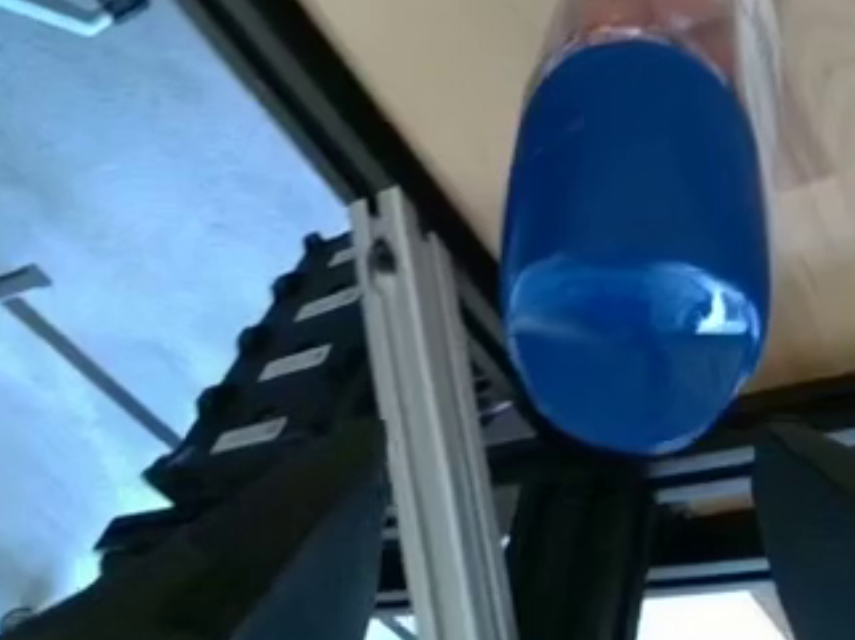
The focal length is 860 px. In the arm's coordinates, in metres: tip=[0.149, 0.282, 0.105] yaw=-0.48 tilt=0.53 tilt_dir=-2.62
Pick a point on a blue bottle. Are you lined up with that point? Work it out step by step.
Blue bottle: at (635, 224)
Where the gripper would land: (608, 368)
Error right in the picture ≈ 0.000 m
Error up in the picture ≈ 0.019 m
Picture right, in the arm's axes = (cos(yaw), sin(yaw)) = (cos(-0.48), sin(-0.48)) = (0.887, -0.462)
Picture up, in the arm's axes = (-sin(yaw), cos(yaw)) = (0.462, 0.887)
Move = error right × picture right + error up × picture up = 0.000 × (0.887, -0.462) + 0.019 × (0.462, 0.887) = (0.009, 0.017) m
Target = tip + move = (0.149, 0.282) + (0.009, 0.017) = (0.158, 0.299) m
Distance to move = √(0.009² + 0.017²) = 0.019 m
Lined up (within 0.02 m)? 0.019 < 0.02, so yes
